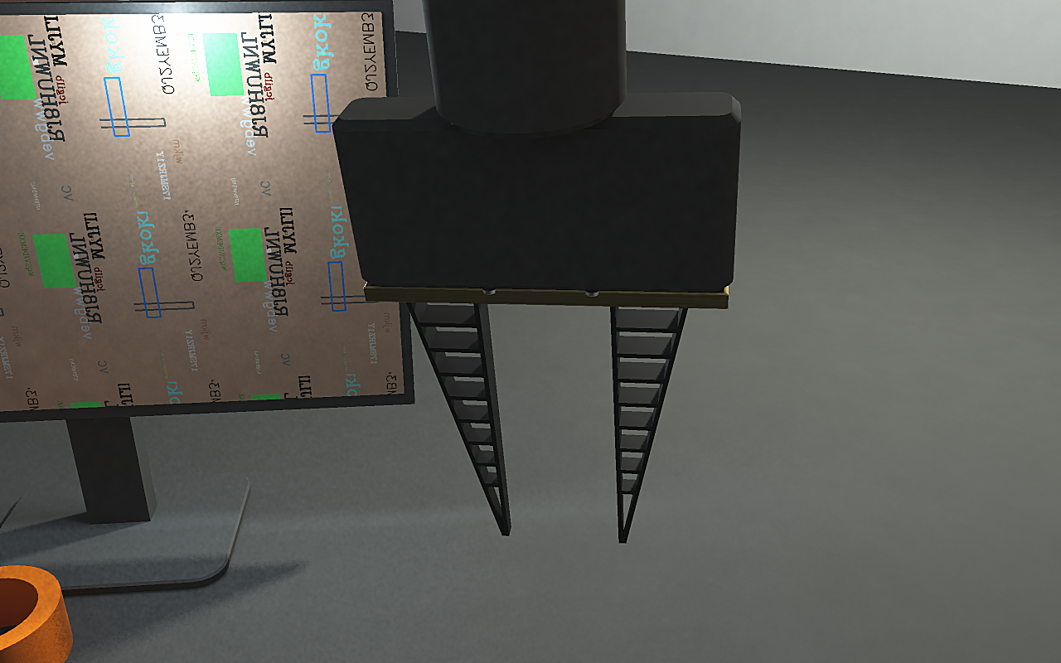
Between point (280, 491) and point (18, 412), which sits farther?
point (280, 491)

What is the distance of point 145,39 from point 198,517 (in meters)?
0.44

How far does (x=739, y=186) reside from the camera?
6.430 ft

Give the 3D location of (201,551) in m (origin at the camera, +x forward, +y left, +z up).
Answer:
(0.860, 0.295, -0.197)

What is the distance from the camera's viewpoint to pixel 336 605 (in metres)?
0.81

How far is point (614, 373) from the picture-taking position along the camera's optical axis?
0.33m

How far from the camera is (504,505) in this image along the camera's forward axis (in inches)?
14.97

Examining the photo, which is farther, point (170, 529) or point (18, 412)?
point (170, 529)

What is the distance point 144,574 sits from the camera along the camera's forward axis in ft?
2.73

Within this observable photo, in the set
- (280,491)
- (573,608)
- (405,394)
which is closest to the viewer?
(573,608)

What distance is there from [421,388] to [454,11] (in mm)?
932

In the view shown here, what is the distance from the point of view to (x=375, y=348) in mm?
838

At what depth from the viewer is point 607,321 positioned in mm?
1345

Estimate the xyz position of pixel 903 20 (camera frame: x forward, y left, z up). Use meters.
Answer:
(3.087, -1.198, 1.001)

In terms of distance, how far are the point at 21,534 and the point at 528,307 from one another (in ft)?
2.37

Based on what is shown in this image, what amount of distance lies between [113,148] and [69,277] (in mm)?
118

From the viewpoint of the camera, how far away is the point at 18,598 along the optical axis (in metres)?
0.78
